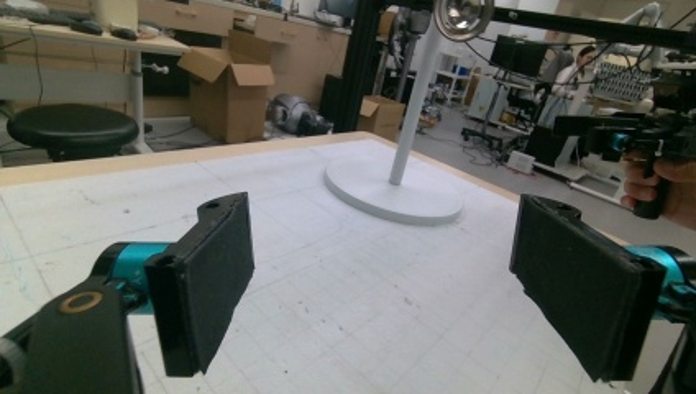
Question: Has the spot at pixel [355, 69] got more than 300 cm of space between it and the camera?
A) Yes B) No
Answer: B

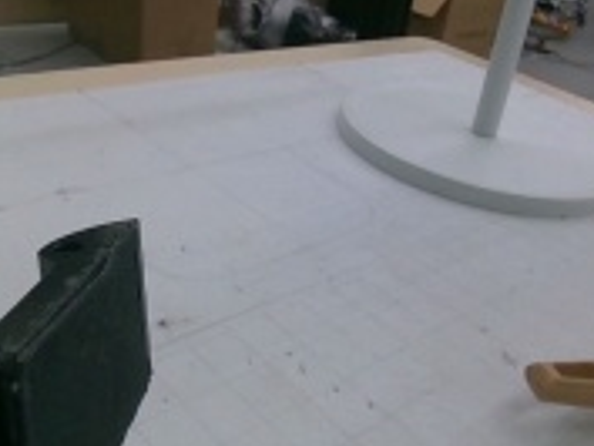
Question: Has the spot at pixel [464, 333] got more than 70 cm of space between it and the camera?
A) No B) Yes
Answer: A

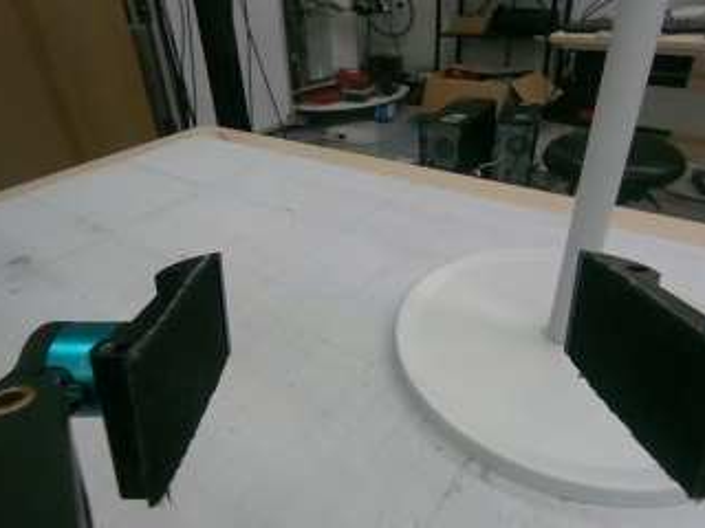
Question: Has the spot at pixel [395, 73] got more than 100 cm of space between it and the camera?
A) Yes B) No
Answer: A

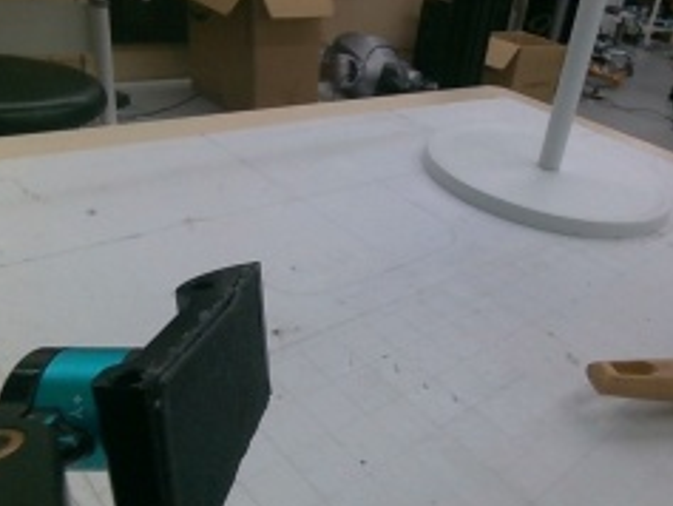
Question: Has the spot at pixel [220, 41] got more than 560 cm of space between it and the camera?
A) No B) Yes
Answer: A

